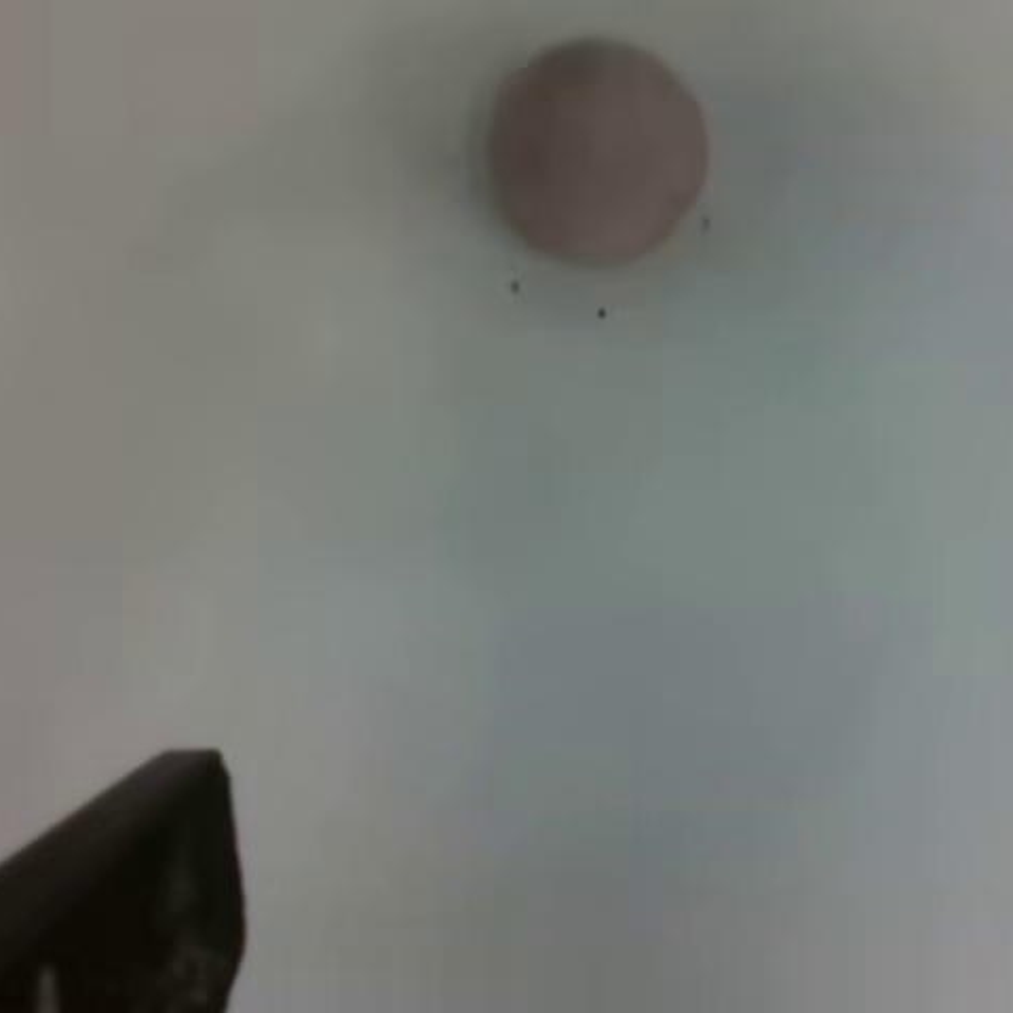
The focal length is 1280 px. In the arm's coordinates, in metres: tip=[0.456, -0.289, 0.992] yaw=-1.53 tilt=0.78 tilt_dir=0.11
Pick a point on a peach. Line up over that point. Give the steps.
Peach: pixel (602, 148)
Where the gripper would land: (701, 954)
Offset right in the image ≈ -0.025 m
Offset up in the image ≈ 0.216 m
Image right, in the arm's axes = (cos(yaw), sin(yaw)) = (cos(-1.53), sin(-1.53)) = (0.041, -0.999)
Image up, in the arm's axes = (-sin(yaw), cos(yaw)) = (0.999, 0.041)
Move = offset right × image right + offset up × image up = -0.025 × (0.041, -0.999) + 0.216 × (0.999, 0.041) = (0.215, 0.034) m
Goal = tip + move = (0.456, -0.289) + (0.215, 0.034) = (0.671, -0.255) m
Distance to move = √(0.215² + 0.034²) = 0.218 m
Already lined up (within 0.02 m)? 0.218 ≥ 0.02, so no
